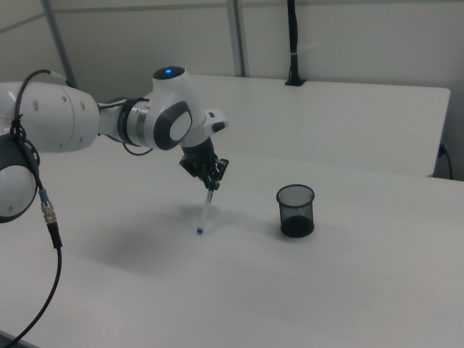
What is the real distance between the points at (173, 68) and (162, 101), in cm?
8.8
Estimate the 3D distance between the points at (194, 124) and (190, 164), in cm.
18.2
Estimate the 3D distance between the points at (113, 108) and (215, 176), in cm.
32.2
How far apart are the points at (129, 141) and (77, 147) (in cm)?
22.7
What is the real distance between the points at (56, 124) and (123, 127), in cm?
26.3
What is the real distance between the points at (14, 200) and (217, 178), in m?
0.607
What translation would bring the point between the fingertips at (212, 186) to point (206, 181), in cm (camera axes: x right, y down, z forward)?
-1.7, -1.4, -1.3
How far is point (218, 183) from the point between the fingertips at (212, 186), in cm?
3.1
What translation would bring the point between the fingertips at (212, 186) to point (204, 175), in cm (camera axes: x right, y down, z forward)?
-2.0, -2.9, -2.2
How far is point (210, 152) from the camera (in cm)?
105.8
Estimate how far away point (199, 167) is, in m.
1.107
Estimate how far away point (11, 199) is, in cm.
55.4
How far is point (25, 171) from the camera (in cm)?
56.8
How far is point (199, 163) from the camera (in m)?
1.097
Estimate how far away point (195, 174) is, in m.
1.140
